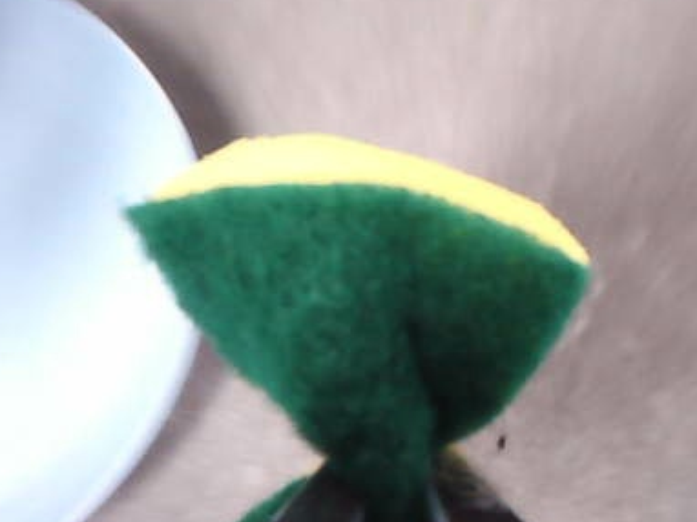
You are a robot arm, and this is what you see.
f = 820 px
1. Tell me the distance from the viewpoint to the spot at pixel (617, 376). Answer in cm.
24.8 centimeters
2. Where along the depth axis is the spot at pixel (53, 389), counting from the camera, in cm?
25.9 centimeters
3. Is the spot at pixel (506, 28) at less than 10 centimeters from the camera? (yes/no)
no
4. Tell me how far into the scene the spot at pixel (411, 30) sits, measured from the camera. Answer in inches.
11.1 inches
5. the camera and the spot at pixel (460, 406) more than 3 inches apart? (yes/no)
yes
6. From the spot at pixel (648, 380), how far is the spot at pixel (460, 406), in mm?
154 millimeters
